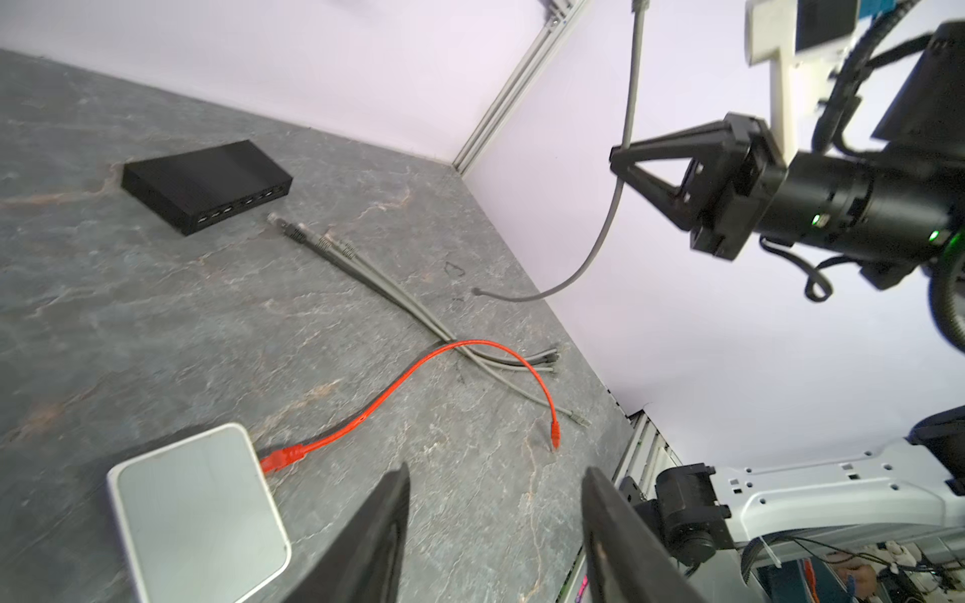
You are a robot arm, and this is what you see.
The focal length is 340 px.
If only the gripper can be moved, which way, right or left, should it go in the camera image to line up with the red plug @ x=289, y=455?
left
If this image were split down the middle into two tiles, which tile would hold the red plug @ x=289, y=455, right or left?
left
